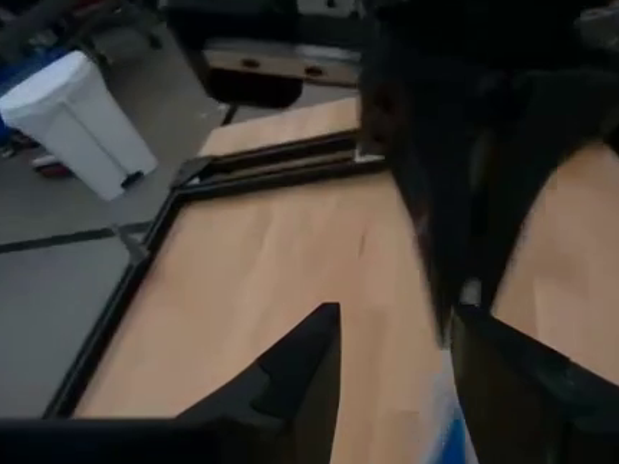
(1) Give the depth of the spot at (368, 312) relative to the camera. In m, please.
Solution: 0.441 meters
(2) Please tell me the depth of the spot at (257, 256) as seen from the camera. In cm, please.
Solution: 56.0 centimeters
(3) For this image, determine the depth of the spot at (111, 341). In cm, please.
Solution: 56.9 centimeters
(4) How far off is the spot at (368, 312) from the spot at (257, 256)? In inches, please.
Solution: 6.8 inches
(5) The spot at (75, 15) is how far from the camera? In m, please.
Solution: 3.633 meters
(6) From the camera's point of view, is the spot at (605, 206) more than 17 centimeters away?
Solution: yes
